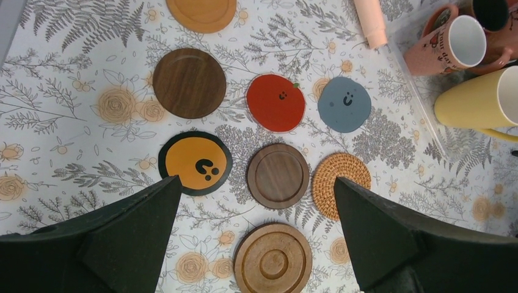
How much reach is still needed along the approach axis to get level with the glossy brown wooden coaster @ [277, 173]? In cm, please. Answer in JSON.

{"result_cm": 12.4}

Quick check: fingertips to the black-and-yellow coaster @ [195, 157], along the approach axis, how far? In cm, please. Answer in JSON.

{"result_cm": 12.5}

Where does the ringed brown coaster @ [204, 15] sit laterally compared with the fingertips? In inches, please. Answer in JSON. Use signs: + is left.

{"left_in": 2.8}

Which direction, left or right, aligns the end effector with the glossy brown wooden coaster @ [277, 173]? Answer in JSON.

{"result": "right"}

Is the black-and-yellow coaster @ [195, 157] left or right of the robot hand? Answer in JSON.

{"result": "left"}

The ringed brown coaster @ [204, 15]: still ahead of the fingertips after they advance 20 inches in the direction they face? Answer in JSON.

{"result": false}

